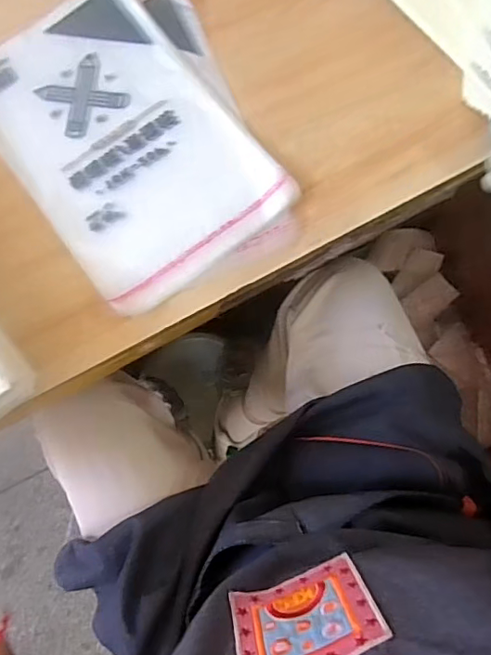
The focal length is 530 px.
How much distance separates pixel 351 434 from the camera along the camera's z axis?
53.4 centimetres

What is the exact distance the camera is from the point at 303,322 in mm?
659

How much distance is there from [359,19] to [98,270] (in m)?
0.36

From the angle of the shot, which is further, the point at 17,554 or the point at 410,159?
the point at 17,554

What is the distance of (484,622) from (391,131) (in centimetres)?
45.3

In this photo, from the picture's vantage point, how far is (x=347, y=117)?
0.56 m

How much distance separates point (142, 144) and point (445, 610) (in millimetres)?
469

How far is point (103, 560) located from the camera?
1.604ft

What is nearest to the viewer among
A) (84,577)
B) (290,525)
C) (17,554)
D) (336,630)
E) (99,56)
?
(336,630)

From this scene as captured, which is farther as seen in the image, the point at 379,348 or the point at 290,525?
the point at 379,348

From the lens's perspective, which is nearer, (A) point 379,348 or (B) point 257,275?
(B) point 257,275

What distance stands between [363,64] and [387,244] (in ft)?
2.27

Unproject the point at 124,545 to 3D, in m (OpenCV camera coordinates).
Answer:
(-0.116, 0.210, 0.487)

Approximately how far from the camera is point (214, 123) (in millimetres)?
539

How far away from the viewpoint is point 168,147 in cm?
53.5

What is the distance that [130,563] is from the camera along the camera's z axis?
483mm

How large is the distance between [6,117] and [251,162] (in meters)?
0.25

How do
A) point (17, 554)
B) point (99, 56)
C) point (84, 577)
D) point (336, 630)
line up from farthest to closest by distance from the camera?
point (17, 554) > point (99, 56) > point (84, 577) > point (336, 630)

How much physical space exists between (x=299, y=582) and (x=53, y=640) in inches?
43.71

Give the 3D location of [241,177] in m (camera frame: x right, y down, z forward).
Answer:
(-0.005, -0.144, 0.526)

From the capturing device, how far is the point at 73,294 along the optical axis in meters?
0.51

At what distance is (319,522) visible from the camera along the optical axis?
433mm

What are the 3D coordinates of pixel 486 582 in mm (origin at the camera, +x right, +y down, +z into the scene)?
(118, 125, 262)
